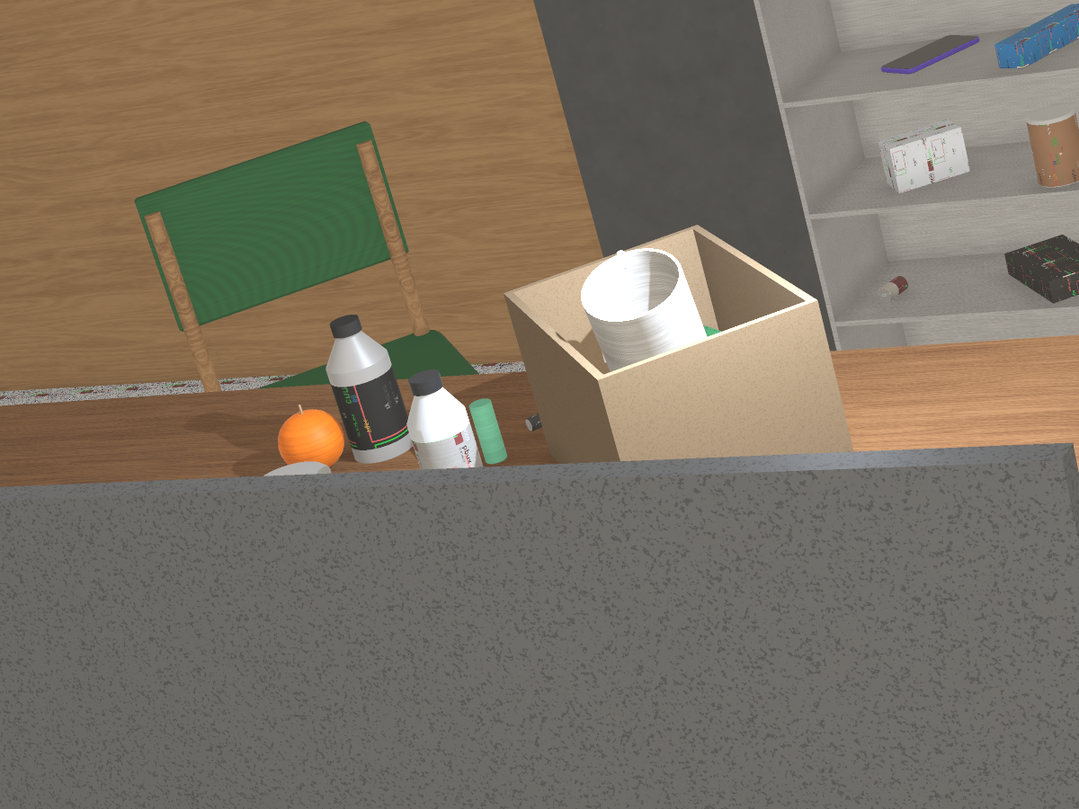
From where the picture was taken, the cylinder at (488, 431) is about 7 feet away.
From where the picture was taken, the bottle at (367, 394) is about 8 feet away.
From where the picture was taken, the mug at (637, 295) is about 7 feet away.
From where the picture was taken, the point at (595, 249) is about 16 feet away.
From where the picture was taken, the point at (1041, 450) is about 4 feet away.
